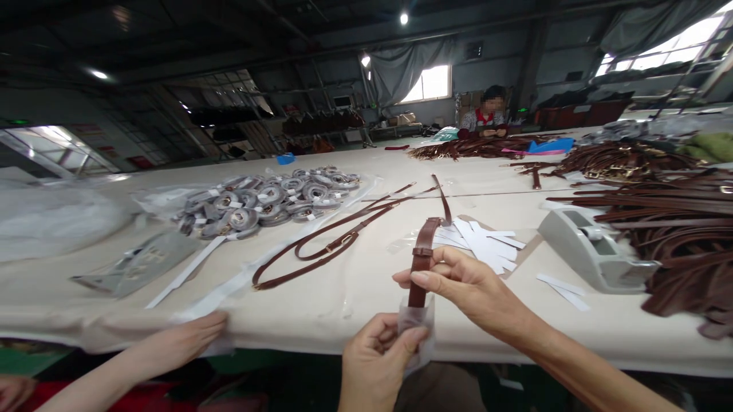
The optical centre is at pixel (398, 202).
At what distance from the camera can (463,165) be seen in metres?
1.09

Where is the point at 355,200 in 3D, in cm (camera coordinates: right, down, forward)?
(-18.3, -1.4, 79.1)

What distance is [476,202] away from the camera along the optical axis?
68.0cm

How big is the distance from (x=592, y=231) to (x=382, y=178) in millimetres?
837

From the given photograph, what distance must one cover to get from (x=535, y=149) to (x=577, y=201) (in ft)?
2.28

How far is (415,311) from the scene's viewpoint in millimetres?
207

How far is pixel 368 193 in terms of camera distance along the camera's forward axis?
2.768 feet

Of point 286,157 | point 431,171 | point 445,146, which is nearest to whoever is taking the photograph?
point 431,171

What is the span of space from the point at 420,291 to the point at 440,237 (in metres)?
0.32

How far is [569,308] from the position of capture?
32.2cm

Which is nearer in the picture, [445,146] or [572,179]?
[572,179]

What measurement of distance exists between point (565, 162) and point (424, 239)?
1013 millimetres

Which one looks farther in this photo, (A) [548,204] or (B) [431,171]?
(B) [431,171]

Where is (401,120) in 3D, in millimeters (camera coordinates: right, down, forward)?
(82, -3177, 5365)

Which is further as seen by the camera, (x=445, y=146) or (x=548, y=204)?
(x=445, y=146)

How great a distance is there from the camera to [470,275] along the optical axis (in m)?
0.18

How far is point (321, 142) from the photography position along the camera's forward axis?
372.5 cm

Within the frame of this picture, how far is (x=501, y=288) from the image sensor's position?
0.565 ft

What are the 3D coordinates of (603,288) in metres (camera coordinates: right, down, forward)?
(0.376, 0.209, 0.338)

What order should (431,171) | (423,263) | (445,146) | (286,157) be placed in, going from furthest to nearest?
(286,157) > (445,146) > (431,171) > (423,263)

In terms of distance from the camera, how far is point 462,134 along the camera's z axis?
5.653ft

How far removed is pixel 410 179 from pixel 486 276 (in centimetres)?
83.0

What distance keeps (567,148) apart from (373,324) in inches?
54.64
